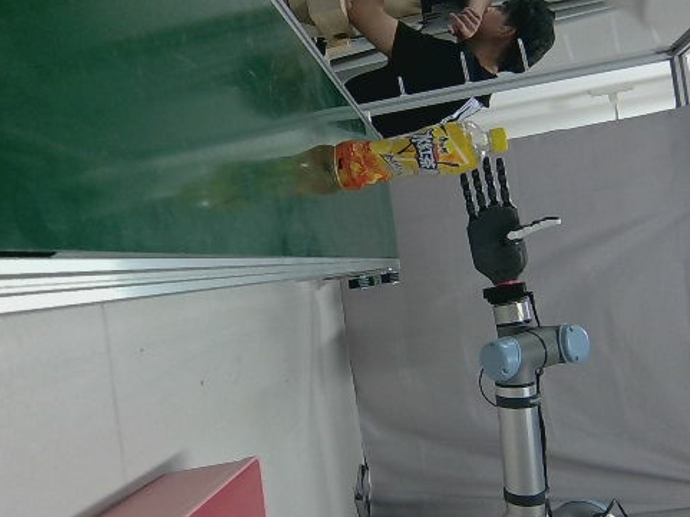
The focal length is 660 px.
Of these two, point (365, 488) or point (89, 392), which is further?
point (365, 488)

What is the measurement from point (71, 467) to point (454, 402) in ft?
4.306

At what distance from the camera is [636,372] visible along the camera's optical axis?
1665 mm

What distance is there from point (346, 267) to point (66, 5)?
2.016 feet

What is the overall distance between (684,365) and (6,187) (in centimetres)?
173.6

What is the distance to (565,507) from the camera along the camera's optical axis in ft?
4.477

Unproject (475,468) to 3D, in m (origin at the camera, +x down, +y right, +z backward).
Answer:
(0.552, 0.342, -1.751)

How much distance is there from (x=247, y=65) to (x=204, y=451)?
508 millimetres

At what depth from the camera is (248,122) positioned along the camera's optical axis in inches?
19.87

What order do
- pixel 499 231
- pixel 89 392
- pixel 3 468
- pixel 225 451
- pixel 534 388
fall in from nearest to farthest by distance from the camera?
1. pixel 3 468
2. pixel 89 392
3. pixel 225 451
4. pixel 534 388
5. pixel 499 231

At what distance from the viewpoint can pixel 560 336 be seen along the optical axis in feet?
4.206

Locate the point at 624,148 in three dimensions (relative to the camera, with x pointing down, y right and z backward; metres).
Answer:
(-0.273, 0.696, -1.663)

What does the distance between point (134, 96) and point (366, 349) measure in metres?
1.521

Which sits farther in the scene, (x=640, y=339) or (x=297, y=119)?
(x=640, y=339)

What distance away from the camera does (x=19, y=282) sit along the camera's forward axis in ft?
0.721

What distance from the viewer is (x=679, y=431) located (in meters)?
1.649

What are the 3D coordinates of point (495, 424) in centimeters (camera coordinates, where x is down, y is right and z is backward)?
(43.1, 39.1, -173.6)

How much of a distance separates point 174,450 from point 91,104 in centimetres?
56.0

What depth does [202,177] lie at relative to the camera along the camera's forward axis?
0.398m

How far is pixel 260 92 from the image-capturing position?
1.798 ft

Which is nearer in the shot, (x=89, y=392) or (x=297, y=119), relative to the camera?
(x=89, y=392)

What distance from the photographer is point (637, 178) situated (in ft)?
5.442

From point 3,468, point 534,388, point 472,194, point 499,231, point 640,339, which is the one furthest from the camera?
point 640,339
